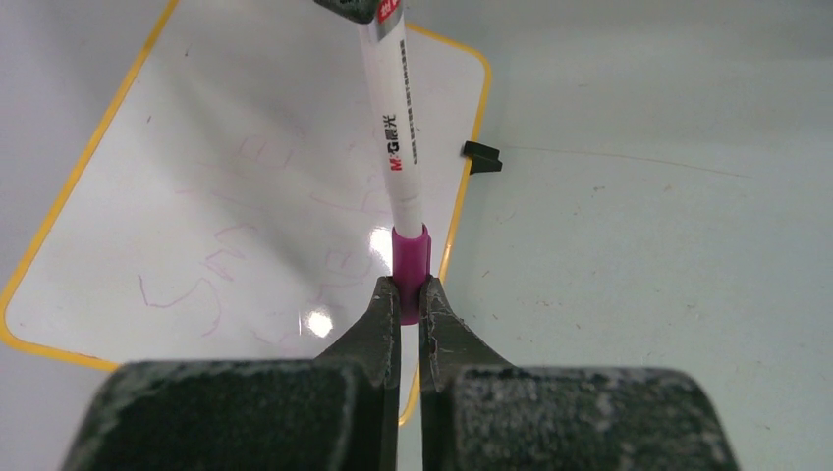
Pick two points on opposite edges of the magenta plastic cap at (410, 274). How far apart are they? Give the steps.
True span ≈ 1.2 cm
Endpoints: (393, 275), (429, 274)
Span in the image = √((429 - 393)² + (275 - 274)²) = 36 px
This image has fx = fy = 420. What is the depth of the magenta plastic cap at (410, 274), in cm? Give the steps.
Distance = focal length × true span / span in the image = 420 × 1.2 / 36 = 14.0 cm
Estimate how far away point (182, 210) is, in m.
0.307
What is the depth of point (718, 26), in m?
0.326
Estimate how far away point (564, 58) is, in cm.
39.4
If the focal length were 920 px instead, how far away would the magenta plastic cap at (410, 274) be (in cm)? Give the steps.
Distance = focal length × true span / span in the image = 920 × 1.2 / 36 = 30.7 cm
